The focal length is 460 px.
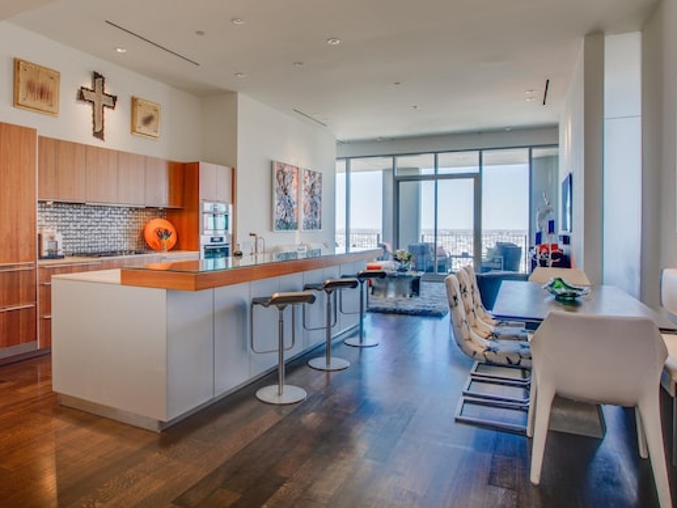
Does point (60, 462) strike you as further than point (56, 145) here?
No

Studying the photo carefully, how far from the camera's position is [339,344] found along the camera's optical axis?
4.97m

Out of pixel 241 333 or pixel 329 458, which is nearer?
pixel 329 458

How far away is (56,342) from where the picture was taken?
3338 mm

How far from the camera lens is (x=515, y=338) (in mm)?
3492

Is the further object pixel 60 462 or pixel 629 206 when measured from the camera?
pixel 629 206

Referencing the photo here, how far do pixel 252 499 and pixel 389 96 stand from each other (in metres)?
6.12

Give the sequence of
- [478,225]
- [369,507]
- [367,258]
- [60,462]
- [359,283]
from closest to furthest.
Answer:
1. [369,507]
2. [60,462]
3. [359,283]
4. [367,258]
5. [478,225]

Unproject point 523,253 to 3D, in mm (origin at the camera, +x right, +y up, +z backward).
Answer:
(3799, 11, -9416)

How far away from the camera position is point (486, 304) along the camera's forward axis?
5.65m

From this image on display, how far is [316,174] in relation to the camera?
357 inches

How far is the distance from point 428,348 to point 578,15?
11.5 ft

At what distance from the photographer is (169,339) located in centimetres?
289

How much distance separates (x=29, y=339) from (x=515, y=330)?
4.44 m

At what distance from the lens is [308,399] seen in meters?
3.40

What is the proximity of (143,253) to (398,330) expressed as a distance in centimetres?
332

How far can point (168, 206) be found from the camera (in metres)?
6.30

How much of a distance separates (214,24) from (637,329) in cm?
445

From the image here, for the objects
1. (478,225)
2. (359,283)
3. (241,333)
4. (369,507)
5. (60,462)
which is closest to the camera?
(369,507)

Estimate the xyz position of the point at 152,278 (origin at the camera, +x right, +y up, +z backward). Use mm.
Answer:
(-1129, -148, -2872)

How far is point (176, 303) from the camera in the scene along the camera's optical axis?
2.92m

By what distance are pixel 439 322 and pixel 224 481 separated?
423cm

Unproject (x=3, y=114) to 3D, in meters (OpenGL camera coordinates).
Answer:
(-3.20, 1.33, -4.57)
